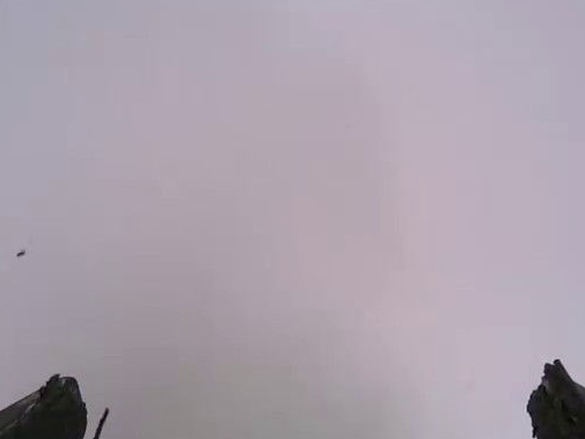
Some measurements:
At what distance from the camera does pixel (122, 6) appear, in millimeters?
234 mm
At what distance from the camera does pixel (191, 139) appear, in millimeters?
209 mm
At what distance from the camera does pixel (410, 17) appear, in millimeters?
228 mm
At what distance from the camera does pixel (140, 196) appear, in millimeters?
201 mm
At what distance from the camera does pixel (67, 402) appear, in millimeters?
89 mm
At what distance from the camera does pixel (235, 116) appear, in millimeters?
212 mm
